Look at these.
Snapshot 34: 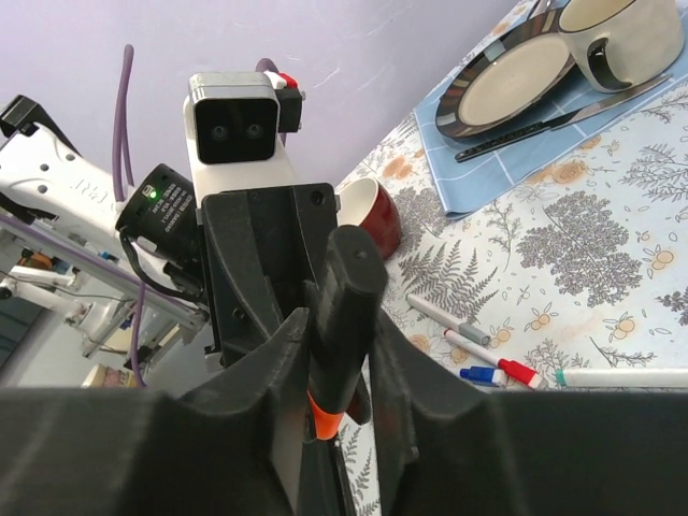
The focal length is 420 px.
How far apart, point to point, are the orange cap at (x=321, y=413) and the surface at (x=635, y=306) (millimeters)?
267
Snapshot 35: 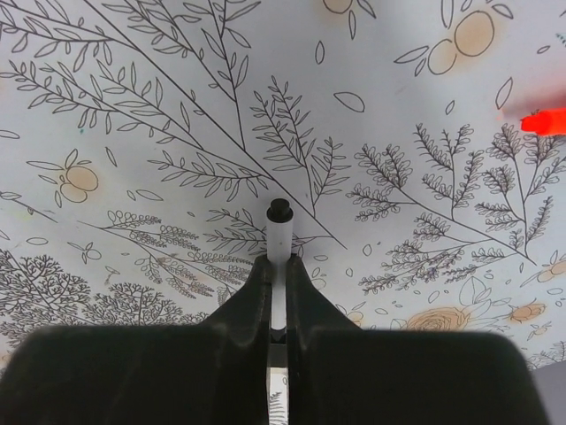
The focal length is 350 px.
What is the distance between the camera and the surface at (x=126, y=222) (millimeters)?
130
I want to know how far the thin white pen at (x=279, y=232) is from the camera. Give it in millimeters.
130
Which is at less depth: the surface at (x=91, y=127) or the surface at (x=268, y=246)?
surface at (x=91, y=127)
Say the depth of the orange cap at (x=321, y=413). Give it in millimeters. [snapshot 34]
149
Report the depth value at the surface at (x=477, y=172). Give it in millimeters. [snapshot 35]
131
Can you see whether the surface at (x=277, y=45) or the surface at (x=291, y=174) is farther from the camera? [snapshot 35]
surface at (x=291, y=174)
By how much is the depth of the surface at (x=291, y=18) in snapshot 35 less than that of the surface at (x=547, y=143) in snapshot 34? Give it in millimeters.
371
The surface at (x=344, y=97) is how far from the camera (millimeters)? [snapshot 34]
775
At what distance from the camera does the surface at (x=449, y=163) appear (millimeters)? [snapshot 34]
567
